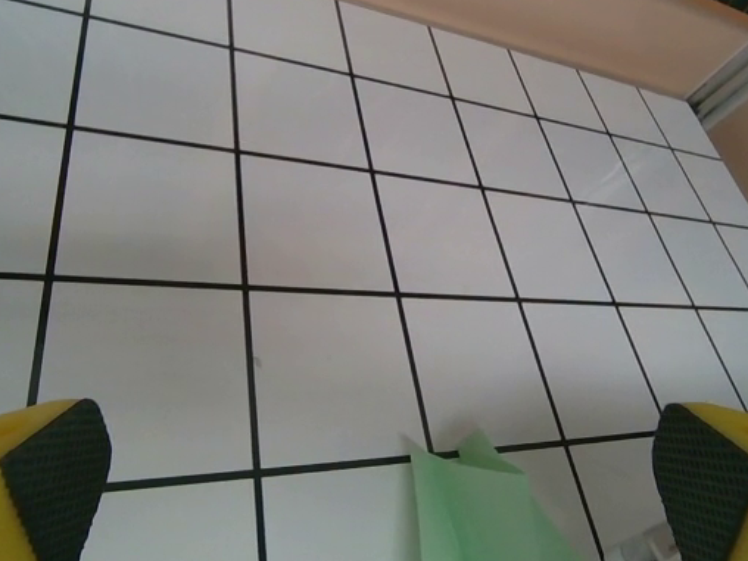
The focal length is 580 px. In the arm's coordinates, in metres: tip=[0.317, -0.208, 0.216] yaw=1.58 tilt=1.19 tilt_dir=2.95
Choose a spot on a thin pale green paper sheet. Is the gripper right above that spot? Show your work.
Thin pale green paper sheet: pixel (482, 516)
Going straight down, the gripper lands: below the image
Error right in the image: about 0.164 m
Error up in the image: about 0.038 m
Image right, in the arm's axes = (cos(yaw), sin(yaw)) = (cos(1.58), sin(1.58)) = (-0.009, 1.000)
Image up, in the arm's axes = (-sin(yaw), cos(yaw)) = (-1.000, -0.009)
Move = error right * image right + error up * image up = 0.164 * (-0.009, 1.000) + 0.038 * (-1.000, -0.009) = (-0.039, 0.164) m
Target = tip + move = (0.317, -0.208) + (-0.039, 0.164) = (0.278, -0.044) m
Length of the move = sqrt((-0.039)^2 + 0.164^2) = 0.169 m
Lined up (within 0.02 m)? 0.169 >= 0.02, so no
